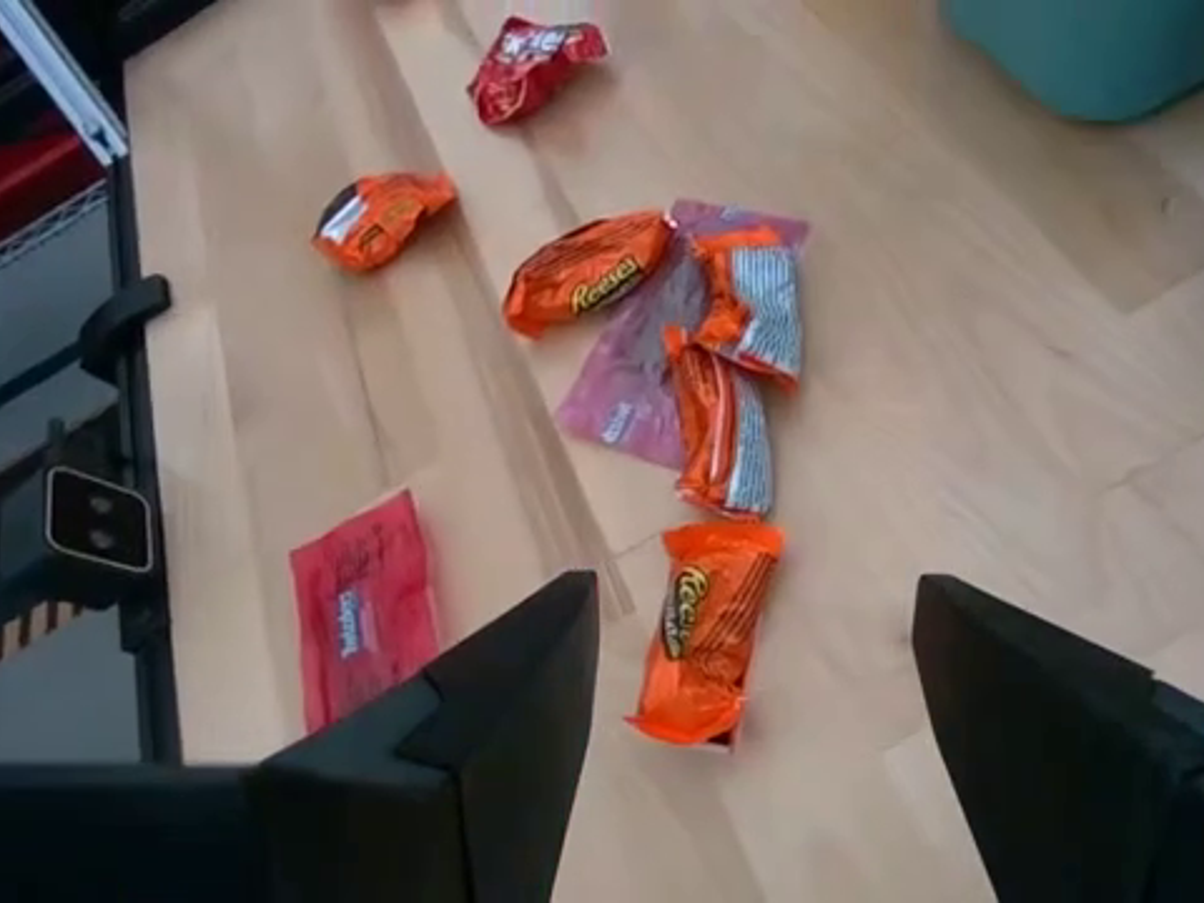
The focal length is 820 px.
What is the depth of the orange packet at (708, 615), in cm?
26.1
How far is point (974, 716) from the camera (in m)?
0.089
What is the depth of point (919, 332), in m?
0.286
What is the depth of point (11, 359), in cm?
209.5
